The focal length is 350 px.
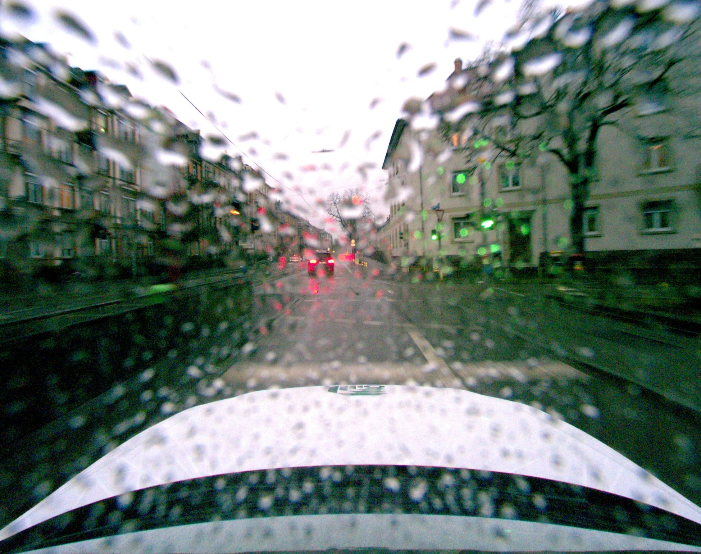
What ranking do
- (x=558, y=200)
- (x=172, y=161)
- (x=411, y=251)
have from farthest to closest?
(x=411, y=251)
(x=558, y=200)
(x=172, y=161)

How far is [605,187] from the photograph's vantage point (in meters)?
18.6

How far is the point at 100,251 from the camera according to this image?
30.5m

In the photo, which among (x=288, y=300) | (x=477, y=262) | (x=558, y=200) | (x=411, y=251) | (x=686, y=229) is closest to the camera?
(x=288, y=300)

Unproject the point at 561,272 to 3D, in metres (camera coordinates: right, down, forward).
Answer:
(9.79, -0.25, 16.15)

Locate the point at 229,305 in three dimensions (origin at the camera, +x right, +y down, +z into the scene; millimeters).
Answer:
(-2397, 536, 6937)

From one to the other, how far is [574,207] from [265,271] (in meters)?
14.6

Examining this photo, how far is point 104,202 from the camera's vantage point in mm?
31305

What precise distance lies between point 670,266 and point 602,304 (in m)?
13.7

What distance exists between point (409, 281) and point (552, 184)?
33.1 ft

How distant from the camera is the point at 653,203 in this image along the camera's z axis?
17584 millimetres

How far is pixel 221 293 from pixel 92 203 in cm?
3087

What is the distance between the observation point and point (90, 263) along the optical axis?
26.4m

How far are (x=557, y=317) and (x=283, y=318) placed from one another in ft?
20.5

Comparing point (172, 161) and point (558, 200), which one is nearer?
point (172, 161)

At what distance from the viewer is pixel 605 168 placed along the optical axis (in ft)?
60.6

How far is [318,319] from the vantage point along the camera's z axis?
844cm

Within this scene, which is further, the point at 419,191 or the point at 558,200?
the point at 419,191

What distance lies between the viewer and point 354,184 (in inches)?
1957

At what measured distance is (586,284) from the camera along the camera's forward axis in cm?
1435

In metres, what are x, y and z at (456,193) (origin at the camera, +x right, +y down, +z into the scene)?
(6.93, -5.44, 22.59)

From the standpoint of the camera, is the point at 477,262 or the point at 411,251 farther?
the point at 411,251

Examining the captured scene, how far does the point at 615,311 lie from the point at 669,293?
1217 millimetres
